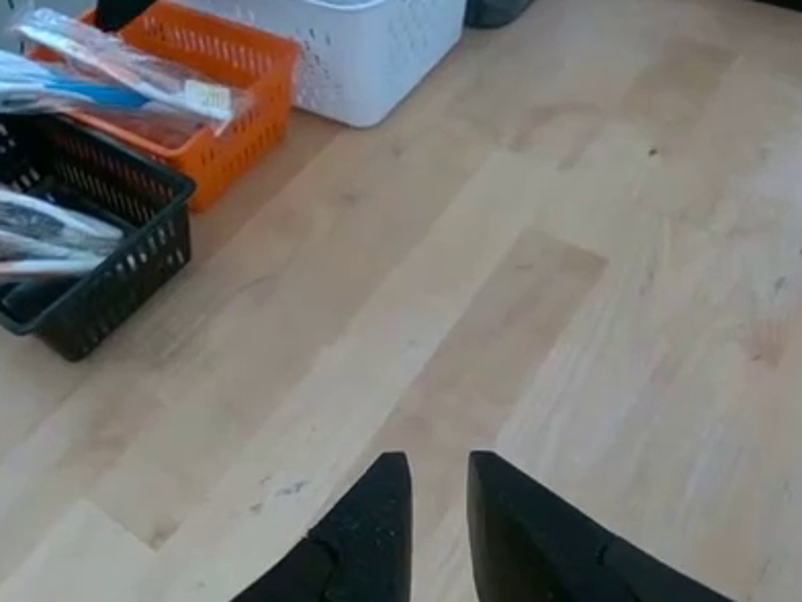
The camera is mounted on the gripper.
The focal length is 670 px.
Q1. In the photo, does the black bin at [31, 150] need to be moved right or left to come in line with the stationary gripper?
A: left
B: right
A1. B: right

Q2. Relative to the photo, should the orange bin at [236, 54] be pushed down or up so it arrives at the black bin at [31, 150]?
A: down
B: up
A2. A: down

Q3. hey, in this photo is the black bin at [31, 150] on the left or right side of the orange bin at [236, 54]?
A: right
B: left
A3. B: left

